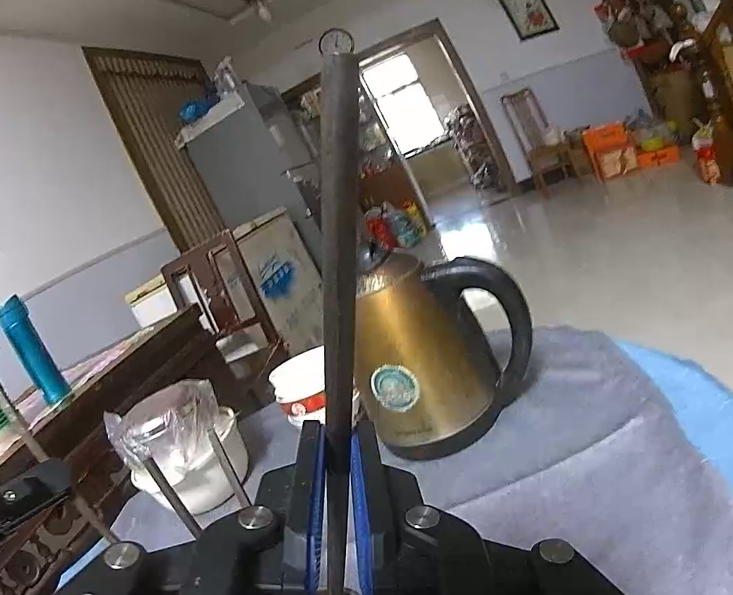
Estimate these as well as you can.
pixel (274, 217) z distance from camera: 246 cm.
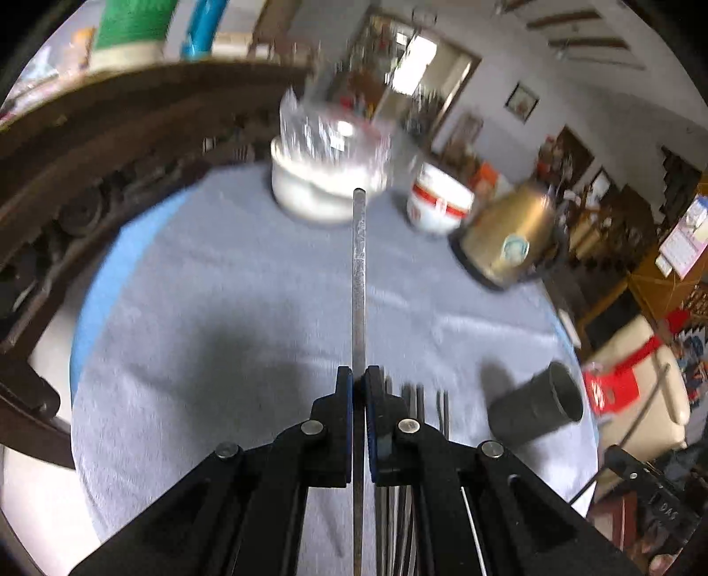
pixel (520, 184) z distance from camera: 36 cm.
